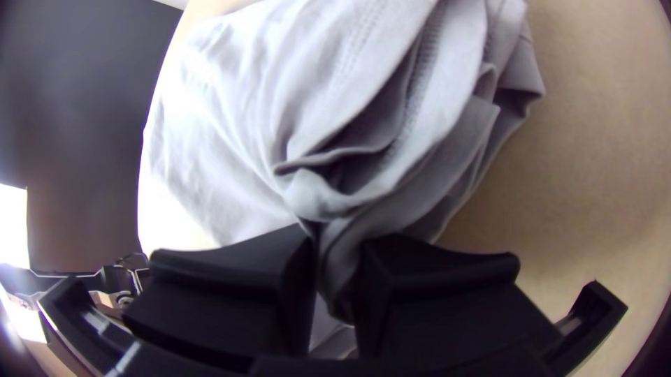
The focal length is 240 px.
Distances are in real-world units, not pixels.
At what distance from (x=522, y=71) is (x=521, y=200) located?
0.165ft

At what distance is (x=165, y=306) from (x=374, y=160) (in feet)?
0.23

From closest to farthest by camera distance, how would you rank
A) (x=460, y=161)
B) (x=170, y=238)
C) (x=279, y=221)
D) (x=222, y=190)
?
(x=460, y=161), (x=279, y=221), (x=222, y=190), (x=170, y=238)

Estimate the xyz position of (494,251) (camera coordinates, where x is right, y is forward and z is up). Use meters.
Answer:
(0.066, 0.077, -0.038)

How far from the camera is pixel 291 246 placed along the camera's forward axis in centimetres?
6.3

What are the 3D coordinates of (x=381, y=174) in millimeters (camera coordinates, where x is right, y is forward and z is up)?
(15, 73, -5)

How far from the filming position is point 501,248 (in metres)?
0.08

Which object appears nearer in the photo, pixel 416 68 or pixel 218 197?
pixel 416 68

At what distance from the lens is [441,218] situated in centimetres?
8.3

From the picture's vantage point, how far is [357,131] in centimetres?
8.1

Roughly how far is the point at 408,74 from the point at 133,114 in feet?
4.83

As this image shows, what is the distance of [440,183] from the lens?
0.07m

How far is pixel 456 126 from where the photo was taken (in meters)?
0.07

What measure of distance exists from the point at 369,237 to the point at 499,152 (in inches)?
2.40

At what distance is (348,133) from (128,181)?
1.55 metres

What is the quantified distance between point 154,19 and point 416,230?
1.52 metres

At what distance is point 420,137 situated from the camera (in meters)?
0.07

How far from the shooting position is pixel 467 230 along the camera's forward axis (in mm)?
84

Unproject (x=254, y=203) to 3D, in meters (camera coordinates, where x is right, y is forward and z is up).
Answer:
(-0.048, 0.138, -0.027)

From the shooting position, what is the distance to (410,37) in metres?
0.07

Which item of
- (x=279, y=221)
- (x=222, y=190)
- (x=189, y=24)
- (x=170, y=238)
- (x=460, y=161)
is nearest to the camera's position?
(x=460, y=161)

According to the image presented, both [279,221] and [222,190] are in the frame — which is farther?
[222,190]

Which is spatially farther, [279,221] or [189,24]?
[189,24]
